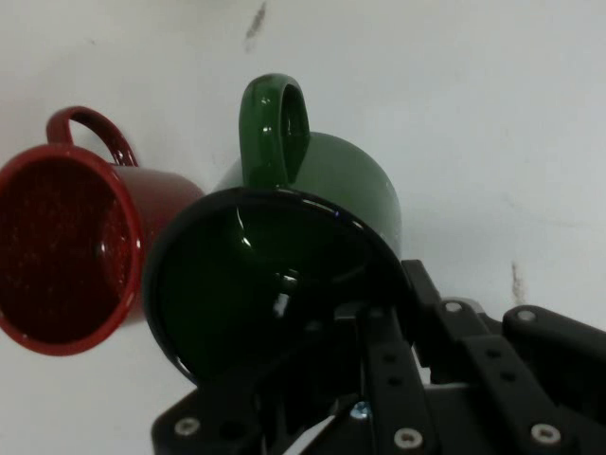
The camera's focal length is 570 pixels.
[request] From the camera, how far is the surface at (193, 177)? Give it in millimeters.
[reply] 341 mm
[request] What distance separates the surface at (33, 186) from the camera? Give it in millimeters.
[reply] 290 mm
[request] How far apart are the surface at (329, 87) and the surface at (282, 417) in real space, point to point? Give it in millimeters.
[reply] 224 mm
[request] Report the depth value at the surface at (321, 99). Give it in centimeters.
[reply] 31.8 cm
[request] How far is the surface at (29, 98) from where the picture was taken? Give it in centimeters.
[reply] 39.4 cm
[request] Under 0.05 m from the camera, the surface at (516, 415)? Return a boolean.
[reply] false
